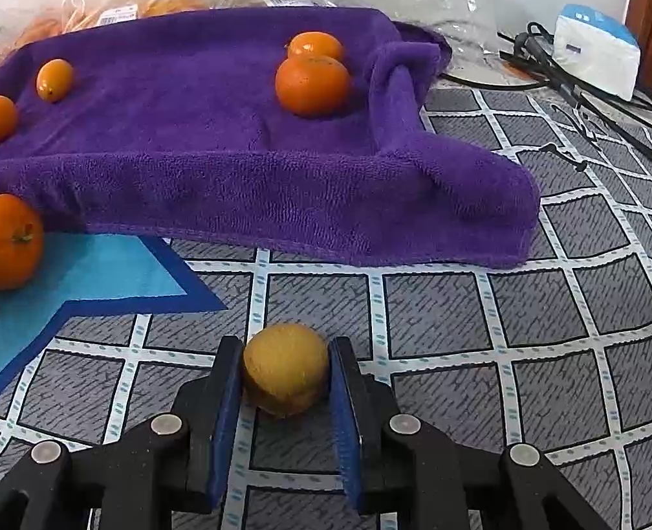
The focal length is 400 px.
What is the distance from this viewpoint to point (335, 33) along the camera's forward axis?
0.847 ft

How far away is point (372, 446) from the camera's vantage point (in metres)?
0.08

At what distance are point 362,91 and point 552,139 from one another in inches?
4.72

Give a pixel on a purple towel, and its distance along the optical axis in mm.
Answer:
(181, 157), 133 mm

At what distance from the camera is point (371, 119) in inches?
7.68

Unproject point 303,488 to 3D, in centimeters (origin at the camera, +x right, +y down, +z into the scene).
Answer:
(-0.5, 6.3, 10.0)

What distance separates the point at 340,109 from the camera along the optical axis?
208 millimetres

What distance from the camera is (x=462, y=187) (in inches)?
5.37

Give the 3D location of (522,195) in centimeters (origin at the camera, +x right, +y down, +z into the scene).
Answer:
(7.7, -2.6, 14.1)

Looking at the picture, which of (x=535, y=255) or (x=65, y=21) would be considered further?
(x=65, y=21)

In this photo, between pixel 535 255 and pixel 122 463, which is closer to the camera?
pixel 122 463

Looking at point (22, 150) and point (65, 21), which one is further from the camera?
point (65, 21)

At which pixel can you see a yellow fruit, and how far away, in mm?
[286,369], 105 mm

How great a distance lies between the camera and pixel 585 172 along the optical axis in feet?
0.59

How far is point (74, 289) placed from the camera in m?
0.14

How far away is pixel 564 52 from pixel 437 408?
34.7 centimetres

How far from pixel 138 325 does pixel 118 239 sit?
47 millimetres

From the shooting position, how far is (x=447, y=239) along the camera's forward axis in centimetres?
14.7

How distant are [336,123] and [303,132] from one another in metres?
0.02
